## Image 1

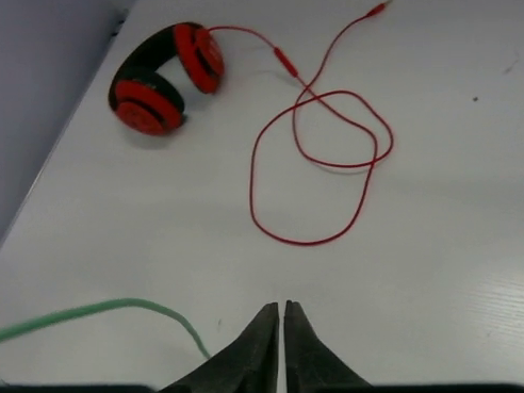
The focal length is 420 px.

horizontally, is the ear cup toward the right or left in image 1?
left
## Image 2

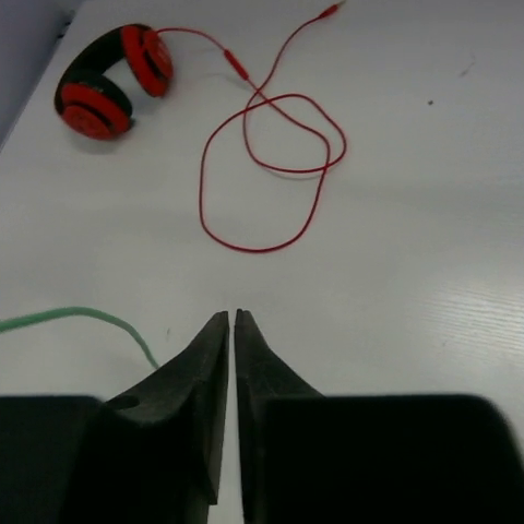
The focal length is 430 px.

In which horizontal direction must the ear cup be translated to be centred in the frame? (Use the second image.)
right
